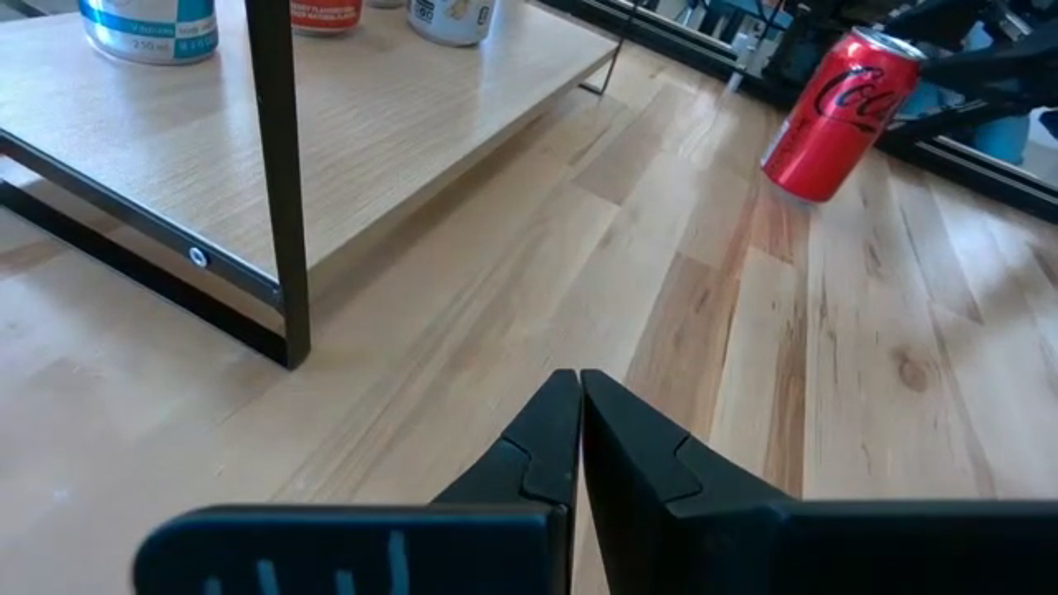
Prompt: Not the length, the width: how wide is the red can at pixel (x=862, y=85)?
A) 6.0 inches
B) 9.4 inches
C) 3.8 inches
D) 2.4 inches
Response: D)

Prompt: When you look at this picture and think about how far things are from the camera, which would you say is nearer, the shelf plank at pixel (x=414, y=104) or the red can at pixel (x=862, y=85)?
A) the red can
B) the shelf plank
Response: B)

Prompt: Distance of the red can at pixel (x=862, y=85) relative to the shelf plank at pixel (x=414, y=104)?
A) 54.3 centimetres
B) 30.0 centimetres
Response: B)

